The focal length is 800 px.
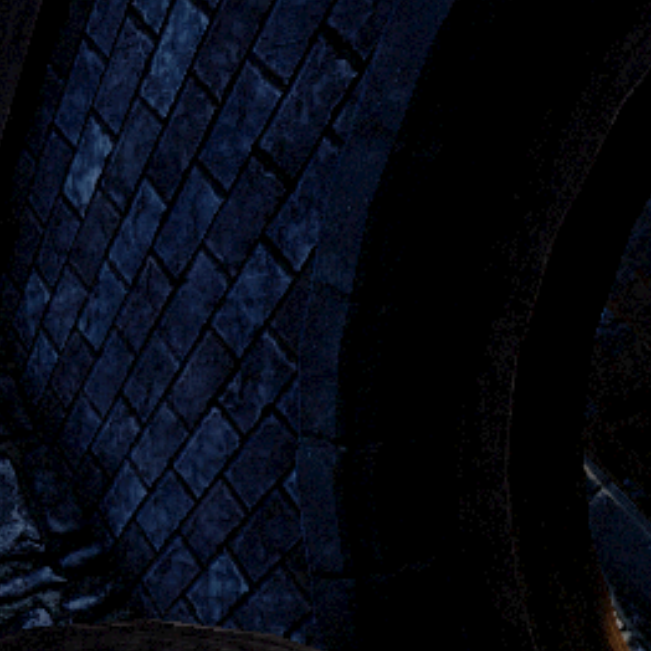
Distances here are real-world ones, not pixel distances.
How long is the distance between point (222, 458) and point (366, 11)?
1.29 m

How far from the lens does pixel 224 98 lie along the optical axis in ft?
7.64

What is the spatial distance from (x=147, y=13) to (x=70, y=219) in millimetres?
757

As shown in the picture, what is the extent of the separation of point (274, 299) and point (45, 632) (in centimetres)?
110

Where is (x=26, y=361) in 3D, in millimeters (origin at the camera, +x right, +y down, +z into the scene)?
(-1262, 144, 3158)

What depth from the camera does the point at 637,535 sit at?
4.79 m

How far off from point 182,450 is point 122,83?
1.20 meters

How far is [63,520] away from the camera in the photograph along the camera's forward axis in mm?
2954

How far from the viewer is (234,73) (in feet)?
7.53

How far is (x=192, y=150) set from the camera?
2427 mm

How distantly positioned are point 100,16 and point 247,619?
6.60 feet

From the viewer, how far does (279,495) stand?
2.36 m

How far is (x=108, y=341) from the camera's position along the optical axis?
2.79 metres

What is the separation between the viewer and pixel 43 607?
8.68 ft

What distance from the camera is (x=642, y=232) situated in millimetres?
25560

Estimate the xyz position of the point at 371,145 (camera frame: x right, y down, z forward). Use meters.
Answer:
(0.07, -0.35, 1.74)

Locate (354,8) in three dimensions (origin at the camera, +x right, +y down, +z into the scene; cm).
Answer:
(3, -73, 205)

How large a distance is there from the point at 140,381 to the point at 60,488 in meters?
0.71
